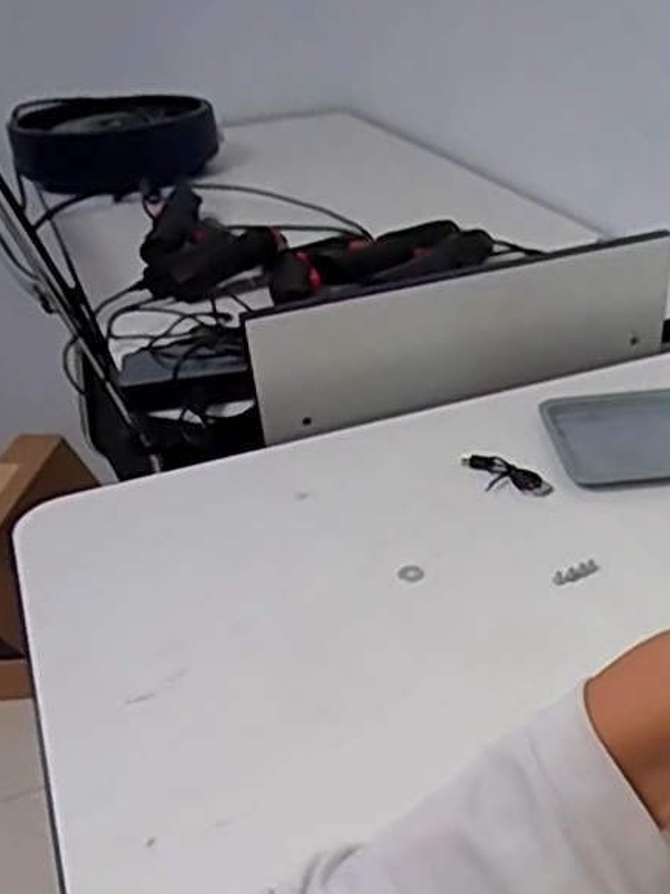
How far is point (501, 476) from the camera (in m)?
0.675
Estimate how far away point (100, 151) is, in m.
1.367
